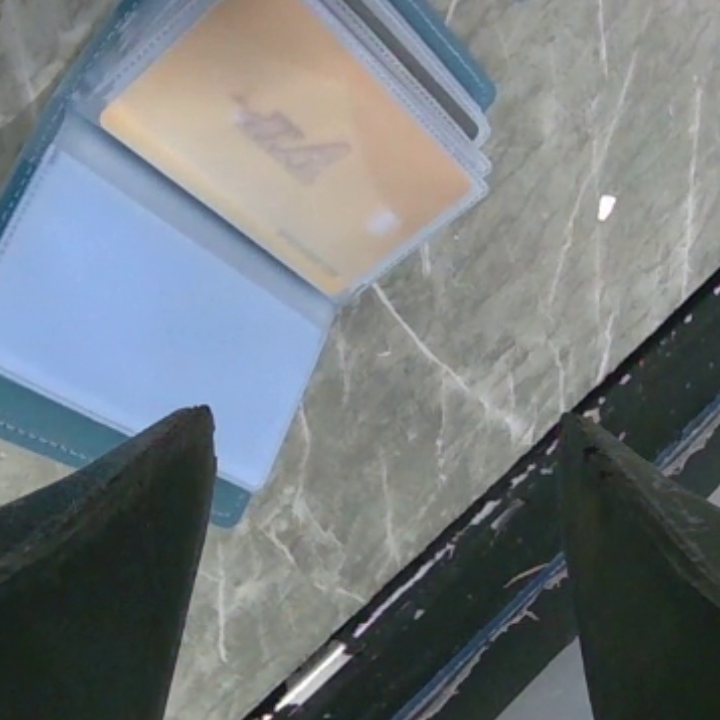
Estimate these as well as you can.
Check whether the tan card measures more than 0.07 metres from side to side. Return a boolean.
false
At what distance from the camera does the tan card appear? Give it in m.
0.211 metres
